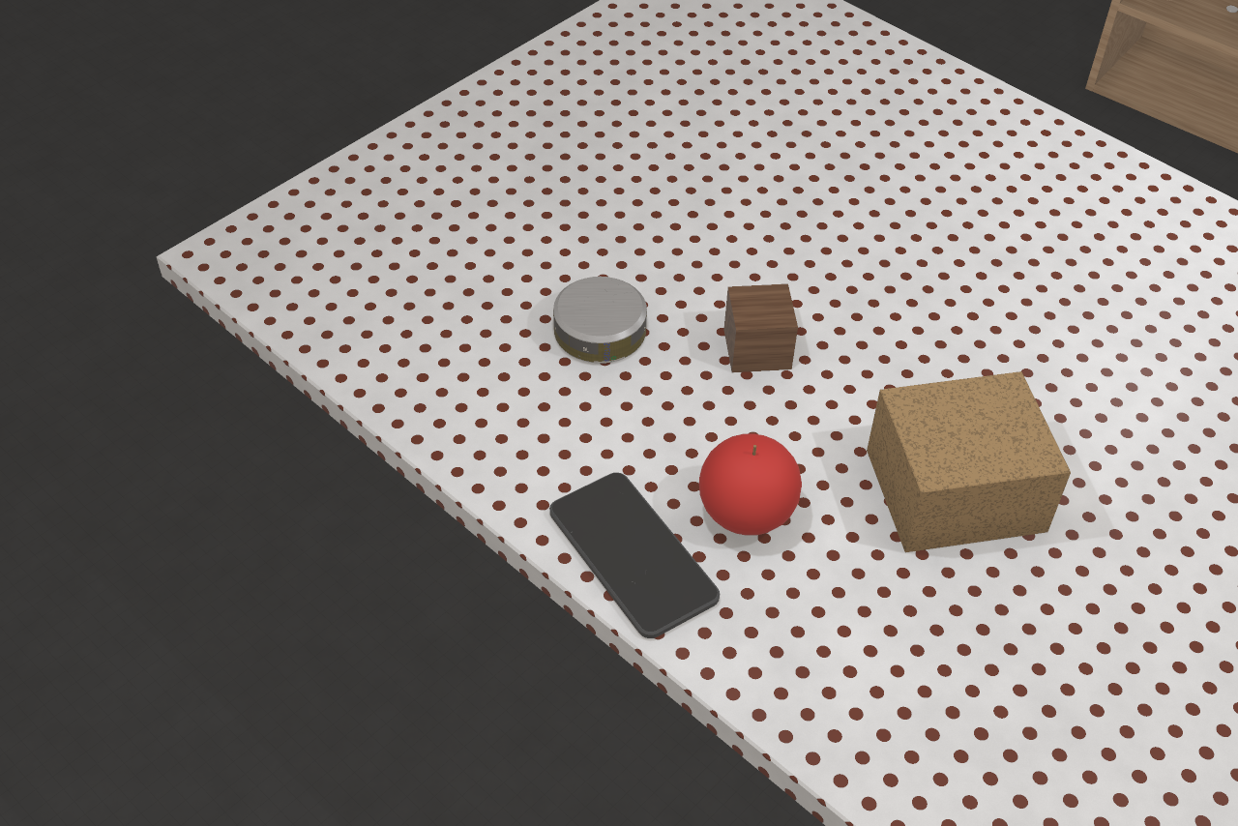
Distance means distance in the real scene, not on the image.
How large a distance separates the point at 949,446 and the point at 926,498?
0.052m

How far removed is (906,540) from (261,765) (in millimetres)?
1054

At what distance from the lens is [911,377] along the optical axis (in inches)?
52.80

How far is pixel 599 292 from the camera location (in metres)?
1.358

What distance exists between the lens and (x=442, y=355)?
4.433 ft

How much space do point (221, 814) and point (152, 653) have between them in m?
0.272

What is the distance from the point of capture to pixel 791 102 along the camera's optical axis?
1.606m

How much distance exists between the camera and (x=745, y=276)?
4.677ft

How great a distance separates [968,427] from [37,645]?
139.4 centimetres

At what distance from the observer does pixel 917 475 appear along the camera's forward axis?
116.3cm

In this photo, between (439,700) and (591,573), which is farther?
(439,700)

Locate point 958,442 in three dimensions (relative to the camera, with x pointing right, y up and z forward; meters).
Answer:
(0.271, -0.024, 1.186)

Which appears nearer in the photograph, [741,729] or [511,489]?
[741,729]

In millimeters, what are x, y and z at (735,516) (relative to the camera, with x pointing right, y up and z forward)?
(92, -82, 1177)

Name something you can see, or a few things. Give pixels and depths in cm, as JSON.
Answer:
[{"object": "can", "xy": [600, 319], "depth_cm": 133.5}, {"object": "cube", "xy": [760, 328], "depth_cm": 130.3}]

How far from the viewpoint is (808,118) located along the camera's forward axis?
158.8cm

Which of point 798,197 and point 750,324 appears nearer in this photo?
point 750,324

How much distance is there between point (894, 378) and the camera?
1.340m
